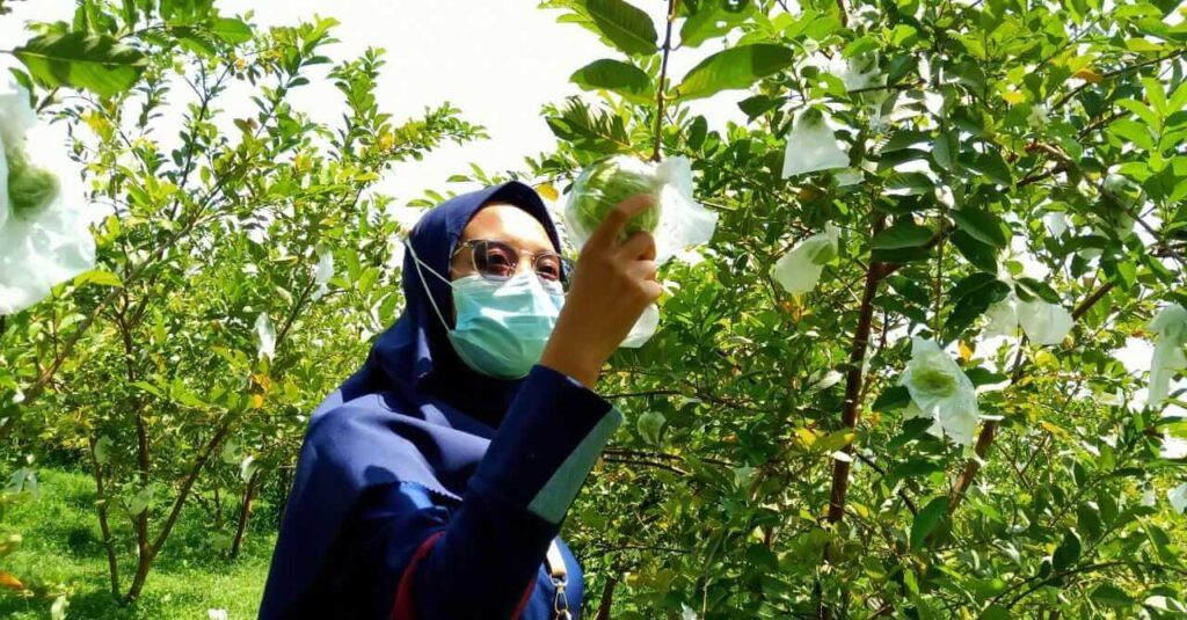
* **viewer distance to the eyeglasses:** 1.37 m
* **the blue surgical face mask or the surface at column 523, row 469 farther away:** the blue surgical face mask
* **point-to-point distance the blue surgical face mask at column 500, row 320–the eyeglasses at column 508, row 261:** 0.09 m
